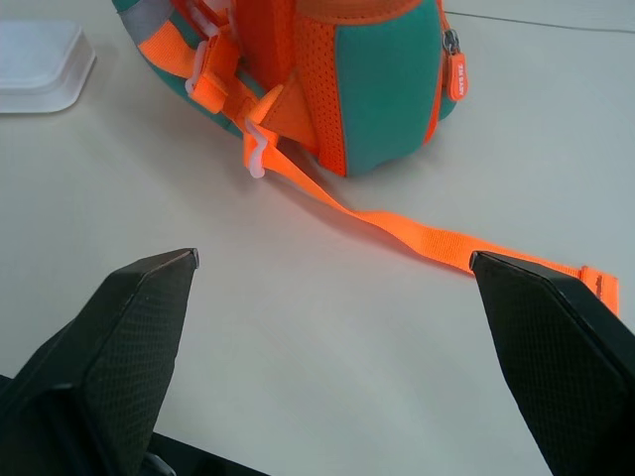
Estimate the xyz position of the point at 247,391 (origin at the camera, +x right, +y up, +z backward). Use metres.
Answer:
(-0.029, -0.069, -0.174)

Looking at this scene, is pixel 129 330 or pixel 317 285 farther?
pixel 317 285

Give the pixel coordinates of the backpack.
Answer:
[356,68]

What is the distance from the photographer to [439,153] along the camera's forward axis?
238 mm

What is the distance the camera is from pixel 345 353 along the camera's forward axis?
18.3 cm

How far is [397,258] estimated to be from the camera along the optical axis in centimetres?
20.8

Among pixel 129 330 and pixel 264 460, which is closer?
pixel 129 330

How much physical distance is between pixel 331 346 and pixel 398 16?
0.477 ft

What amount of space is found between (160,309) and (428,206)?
0.172 metres

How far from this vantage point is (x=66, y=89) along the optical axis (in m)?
0.261

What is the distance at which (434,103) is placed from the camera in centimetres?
19.4

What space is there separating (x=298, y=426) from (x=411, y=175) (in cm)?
14.9

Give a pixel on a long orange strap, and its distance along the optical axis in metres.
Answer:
[437, 239], 0.203 metres

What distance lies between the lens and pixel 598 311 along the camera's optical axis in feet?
0.213

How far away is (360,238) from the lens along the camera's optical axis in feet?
0.711

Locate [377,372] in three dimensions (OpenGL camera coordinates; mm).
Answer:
(29, -60, -173)

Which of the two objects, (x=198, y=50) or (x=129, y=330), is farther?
(x=198, y=50)

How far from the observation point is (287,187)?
0.237 meters

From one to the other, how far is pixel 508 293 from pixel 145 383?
75 mm
